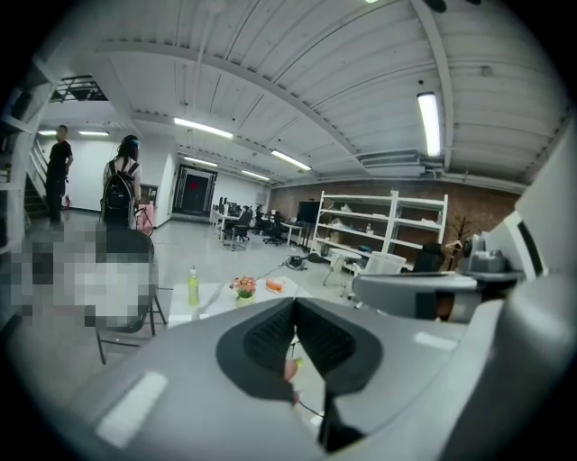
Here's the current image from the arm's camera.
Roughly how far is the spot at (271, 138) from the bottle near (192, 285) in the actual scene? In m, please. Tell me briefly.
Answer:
Best guess: 3.46 m.
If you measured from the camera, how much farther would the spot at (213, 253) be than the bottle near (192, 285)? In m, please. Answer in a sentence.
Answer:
It's 1.99 m farther away.
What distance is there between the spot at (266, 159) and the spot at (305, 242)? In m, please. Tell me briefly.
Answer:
3.25 m or so.
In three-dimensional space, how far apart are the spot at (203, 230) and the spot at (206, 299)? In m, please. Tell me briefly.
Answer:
Somewhere around 4.52 m.
